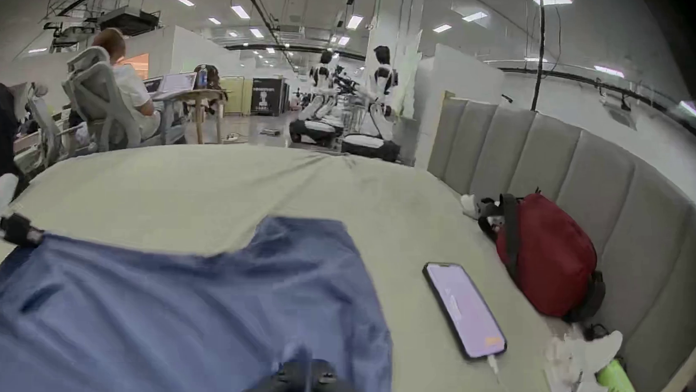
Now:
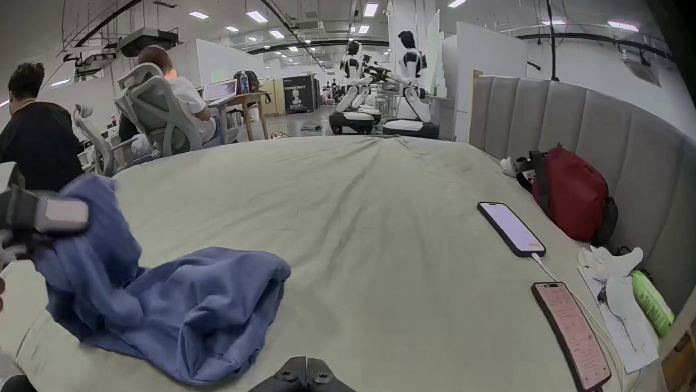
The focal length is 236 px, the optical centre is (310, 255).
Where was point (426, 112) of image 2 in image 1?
[389, 131]
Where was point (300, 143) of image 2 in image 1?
[235, 153]
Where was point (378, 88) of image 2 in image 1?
[345, 100]
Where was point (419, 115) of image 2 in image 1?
[381, 132]
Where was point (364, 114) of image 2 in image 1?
[326, 125]
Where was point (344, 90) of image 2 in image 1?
[310, 98]
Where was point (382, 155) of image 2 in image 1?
[318, 178]
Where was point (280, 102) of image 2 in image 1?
[246, 102]
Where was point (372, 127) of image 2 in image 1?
[332, 139]
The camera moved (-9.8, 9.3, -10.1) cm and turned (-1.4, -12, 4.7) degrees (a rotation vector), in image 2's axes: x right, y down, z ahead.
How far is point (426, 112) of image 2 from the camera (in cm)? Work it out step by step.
Match in image 1: (389, 131)
Lens distortion: too large to triangulate
Depth ≈ 239.1 cm
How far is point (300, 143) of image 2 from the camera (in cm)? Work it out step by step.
Match in image 1: (235, 153)
Lens distortion: too large to triangulate
Depth ≈ 86.6 cm
